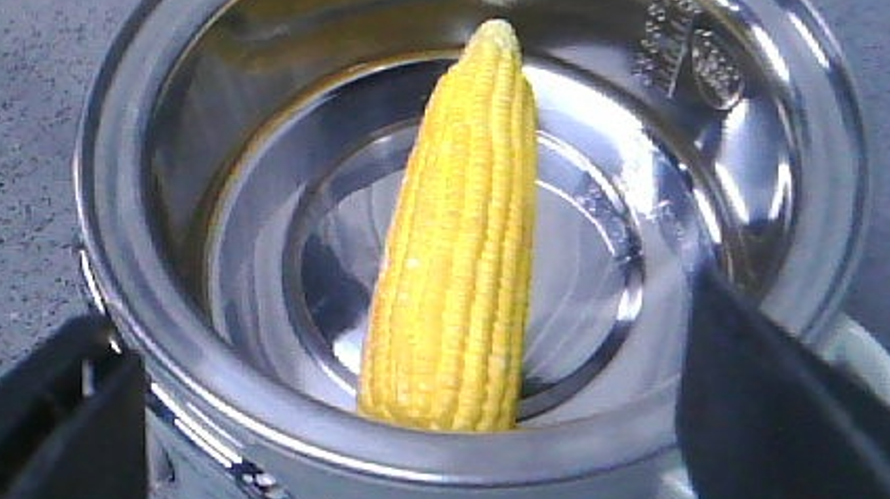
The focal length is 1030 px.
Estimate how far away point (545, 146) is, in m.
0.415
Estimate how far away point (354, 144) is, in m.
0.430
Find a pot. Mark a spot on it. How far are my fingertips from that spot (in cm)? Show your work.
Where the fingertips would meet: at (410, 384), depth ≈ 11.7 cm
Pot: at (261, 87), depth ≈ 40.3 cm
Ahead = object depth − fingertip depth = 40.3 − 11.7 = 28.6 cm
Right of the fingertips ≈ -5.1 cm
Down from the fingertips ≈ -3.7 cm
Total distance = √(ahead² + right² + down²) = √(28.6² + (-5.1)² + (-3.7)²) = 29.3 cm
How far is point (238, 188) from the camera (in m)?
0.401
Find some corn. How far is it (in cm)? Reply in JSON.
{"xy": [440, 367], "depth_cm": 30.9}
